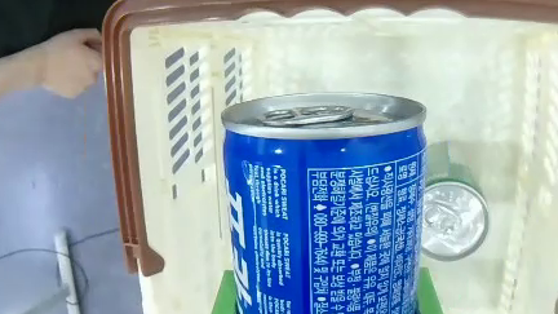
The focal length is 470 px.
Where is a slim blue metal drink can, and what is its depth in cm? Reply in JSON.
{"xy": [326, 168], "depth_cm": 9.7}
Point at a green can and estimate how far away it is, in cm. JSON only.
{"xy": [455, 207], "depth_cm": 27.0}
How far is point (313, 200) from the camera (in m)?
0.098
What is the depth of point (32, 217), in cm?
171.2
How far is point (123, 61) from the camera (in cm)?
23.3
